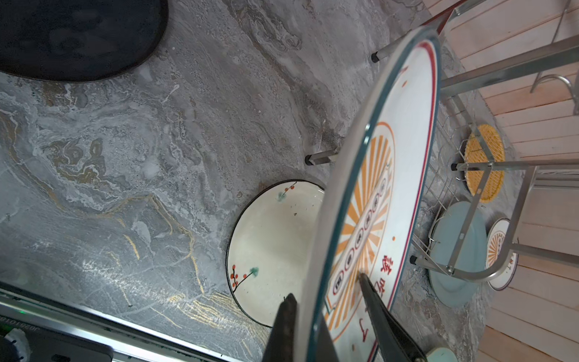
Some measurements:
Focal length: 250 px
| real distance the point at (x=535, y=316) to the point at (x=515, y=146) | 437 millimeters |
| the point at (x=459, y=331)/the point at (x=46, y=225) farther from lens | the point at (x=459, y=331) |
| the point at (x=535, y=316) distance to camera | 625 millimeters |
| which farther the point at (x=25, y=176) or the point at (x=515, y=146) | the point at (x=515, y=146) |
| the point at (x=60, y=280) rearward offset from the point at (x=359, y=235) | 122 millimeters |
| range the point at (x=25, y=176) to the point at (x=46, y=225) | 50 millimeters |
